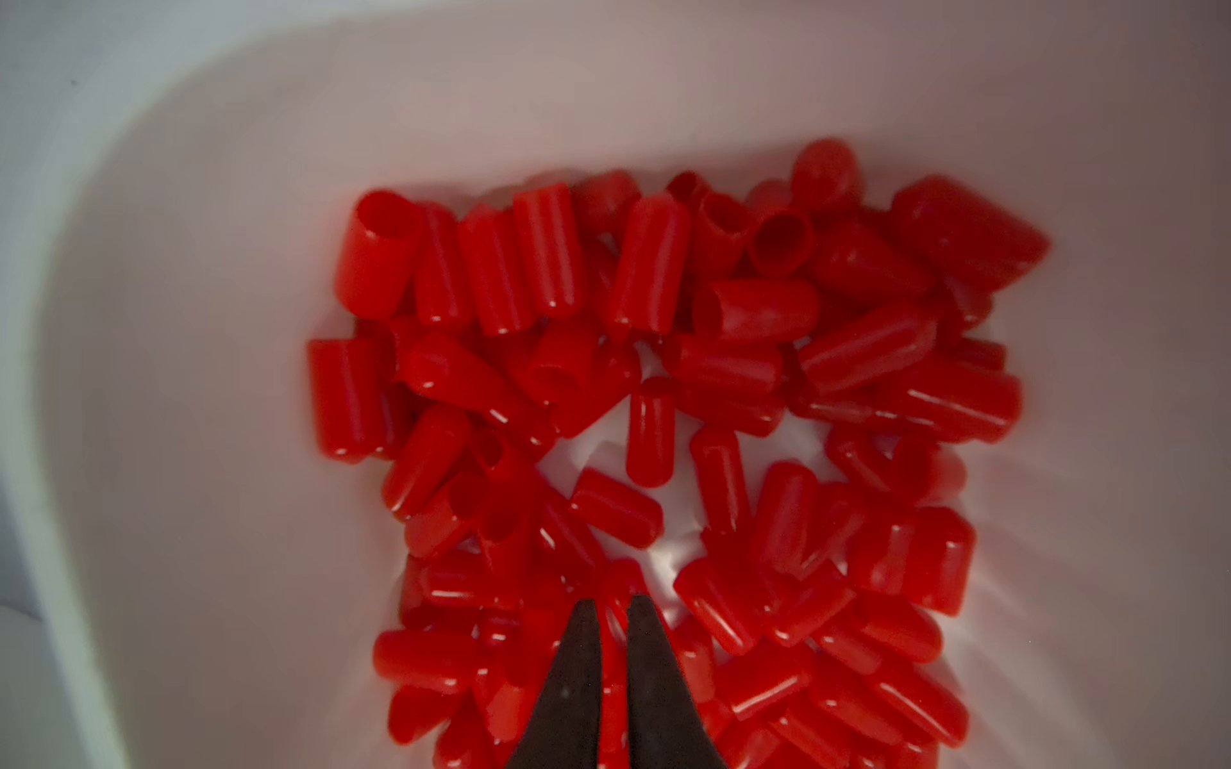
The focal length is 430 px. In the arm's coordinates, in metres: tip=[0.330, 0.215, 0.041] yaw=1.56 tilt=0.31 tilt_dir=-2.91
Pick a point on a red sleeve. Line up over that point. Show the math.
Red sleeve: at (622, 580)
Spot straight below the gripper: (614, 578)
Gap right in the picture: about 0.001 m
Gap up in the picture: about 0.000 m
Picture right, in the arm's axes = (cos(yaw), sin(yaw)) = (cos(1.56), sin(1.56)) = (0.011, 1.000)
Picture up, in the arm's axes = (-sin(yaw), cos(yaw)) = (-1.000, 0.011)
Move = gap right * picture right + gap up * picture up = 0.001 * (0.011, 1.000) + 0.000 * (-1.000, 0.011) = (0.000, 0.001) m
New position = tip + move = (0.330, 0.215) + (0.000, 0.001) = (0.330, 0.216) m
Distance to move = sqrt(0.000^2 + 0.001^2) = 0.001 m
Lined up before moving (within 0.02 m)? 0.001 < 0.02, so yes
